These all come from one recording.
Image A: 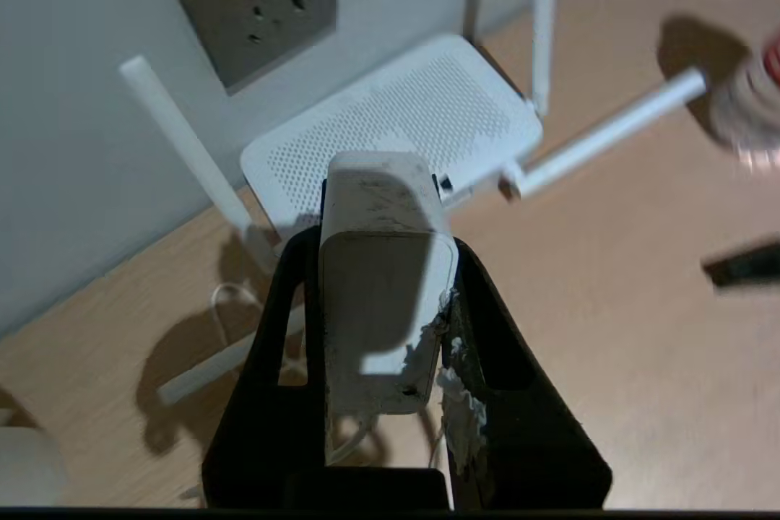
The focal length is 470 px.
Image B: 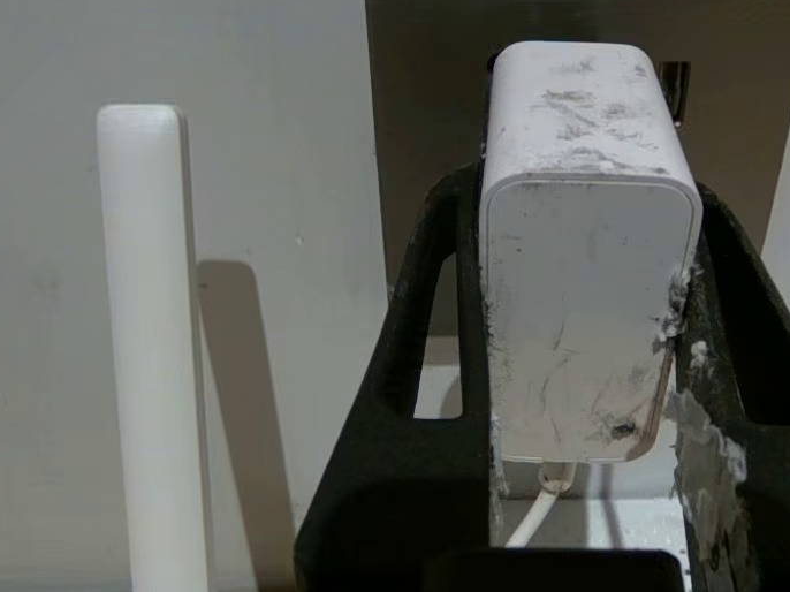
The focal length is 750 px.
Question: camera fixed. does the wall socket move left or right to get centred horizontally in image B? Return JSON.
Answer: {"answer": "left"}

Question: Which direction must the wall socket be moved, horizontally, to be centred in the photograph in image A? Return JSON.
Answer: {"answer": "right"}

